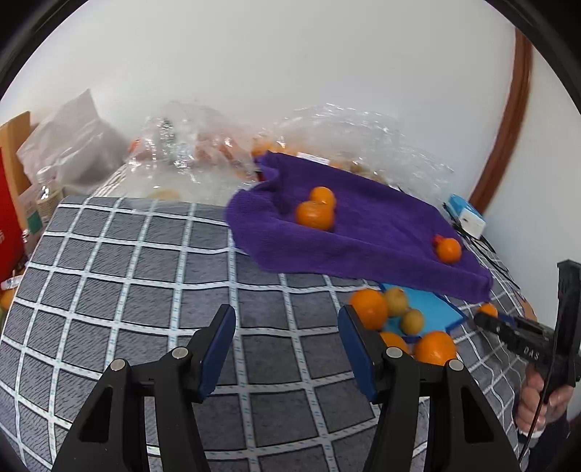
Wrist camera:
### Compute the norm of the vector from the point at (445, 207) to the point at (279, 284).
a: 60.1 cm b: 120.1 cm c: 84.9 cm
a

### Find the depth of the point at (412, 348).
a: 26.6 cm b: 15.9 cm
b

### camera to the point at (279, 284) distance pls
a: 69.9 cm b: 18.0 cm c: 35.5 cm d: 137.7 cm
b

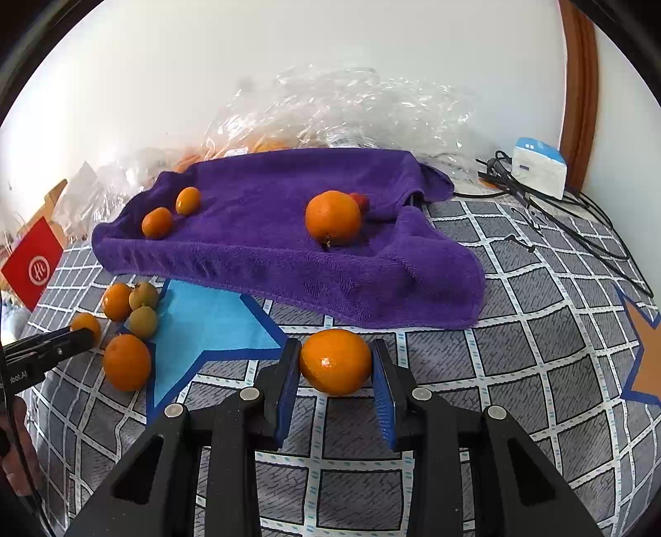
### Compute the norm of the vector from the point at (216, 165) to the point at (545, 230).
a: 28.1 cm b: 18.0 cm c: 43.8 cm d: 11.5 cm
c

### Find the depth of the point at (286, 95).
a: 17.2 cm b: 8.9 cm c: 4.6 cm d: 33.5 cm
d

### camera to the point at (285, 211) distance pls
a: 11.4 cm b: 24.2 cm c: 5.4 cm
b

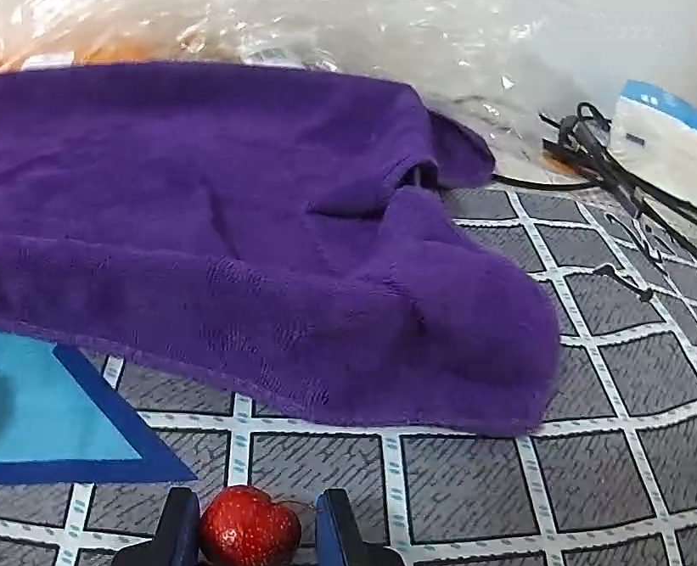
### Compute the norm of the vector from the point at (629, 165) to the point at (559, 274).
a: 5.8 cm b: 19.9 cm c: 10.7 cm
b

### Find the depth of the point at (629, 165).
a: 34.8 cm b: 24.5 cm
a

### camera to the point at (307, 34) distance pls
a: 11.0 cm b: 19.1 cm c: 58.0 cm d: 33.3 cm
d

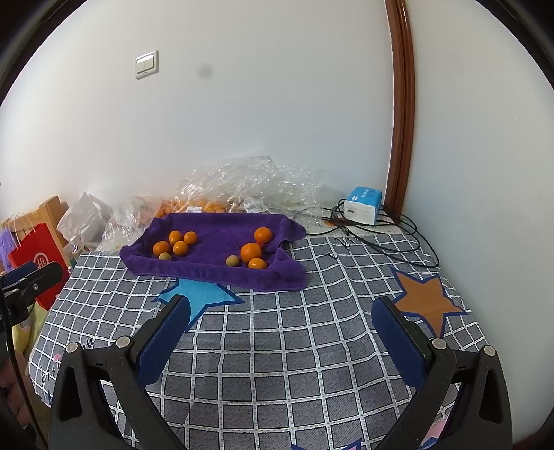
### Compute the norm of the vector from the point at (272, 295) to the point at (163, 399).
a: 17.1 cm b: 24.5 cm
b

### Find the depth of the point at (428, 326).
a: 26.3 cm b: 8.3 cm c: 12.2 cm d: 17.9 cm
a

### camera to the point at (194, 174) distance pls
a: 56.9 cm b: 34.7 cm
a

